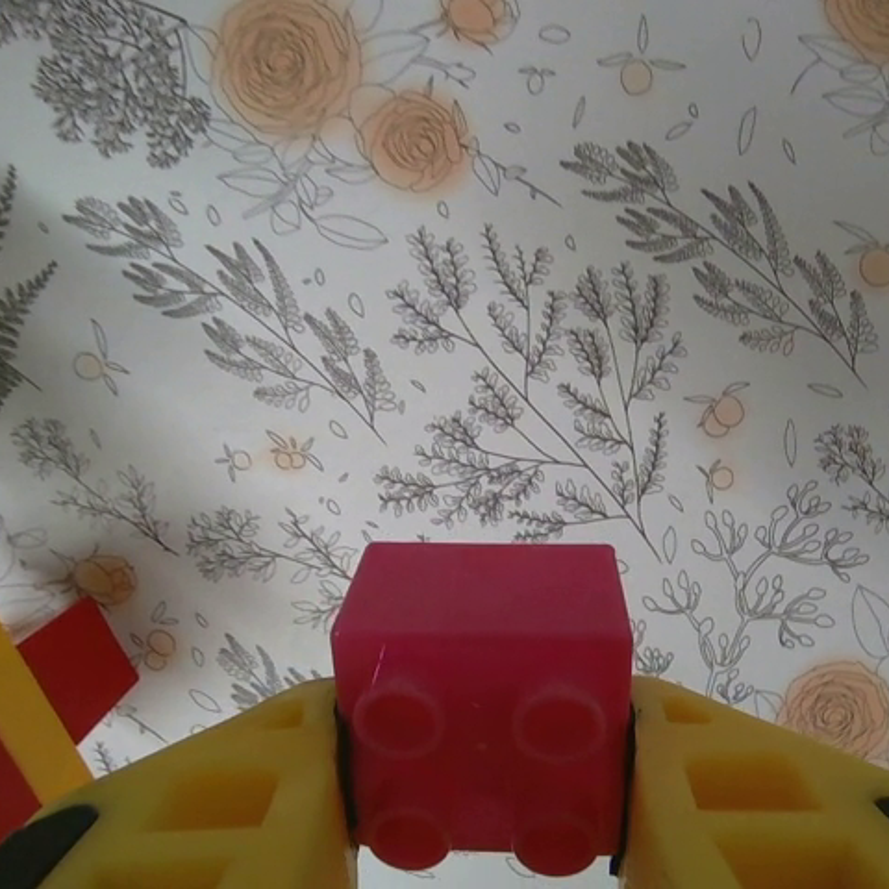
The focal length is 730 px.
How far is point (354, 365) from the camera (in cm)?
21.3
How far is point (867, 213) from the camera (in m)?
0.209
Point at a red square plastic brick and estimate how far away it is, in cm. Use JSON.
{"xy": [482, 656], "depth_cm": 7.5}
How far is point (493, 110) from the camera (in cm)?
20.3
